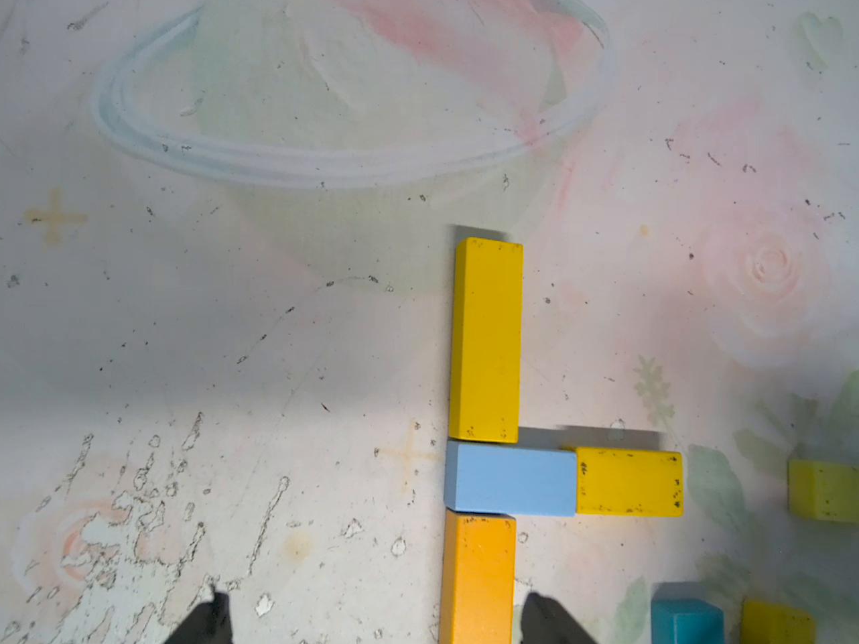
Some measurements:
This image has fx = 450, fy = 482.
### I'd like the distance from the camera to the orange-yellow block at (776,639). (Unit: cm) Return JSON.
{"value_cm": 22.4}

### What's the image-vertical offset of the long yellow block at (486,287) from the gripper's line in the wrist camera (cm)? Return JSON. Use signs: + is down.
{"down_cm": -1.5}

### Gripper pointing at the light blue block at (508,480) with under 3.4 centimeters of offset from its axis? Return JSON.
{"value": false}

